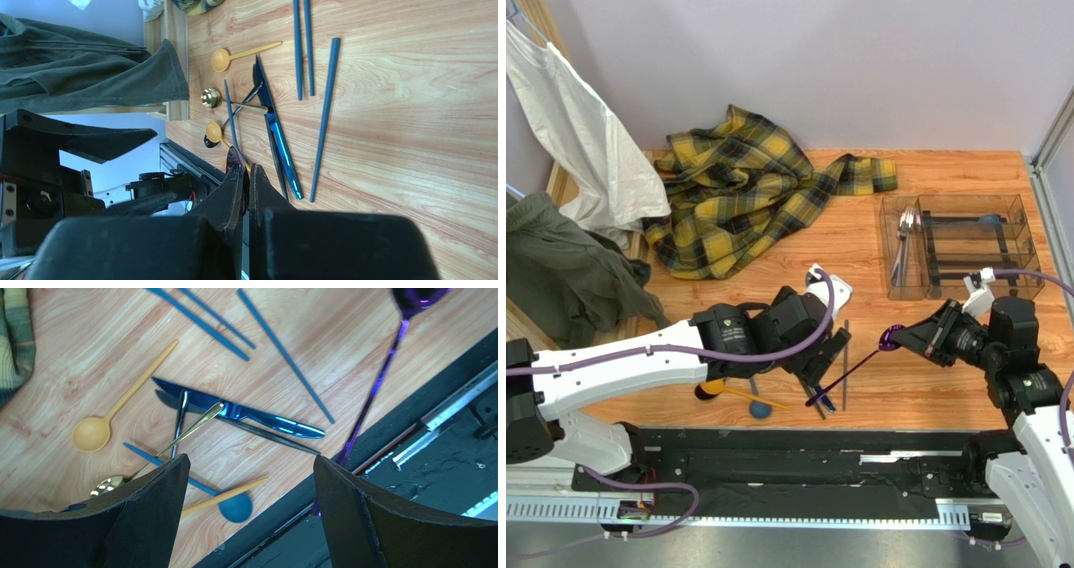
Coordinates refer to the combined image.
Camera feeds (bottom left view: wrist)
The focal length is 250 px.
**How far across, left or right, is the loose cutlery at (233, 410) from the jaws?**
22 millimeters left

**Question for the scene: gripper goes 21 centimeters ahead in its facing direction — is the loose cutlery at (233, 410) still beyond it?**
no

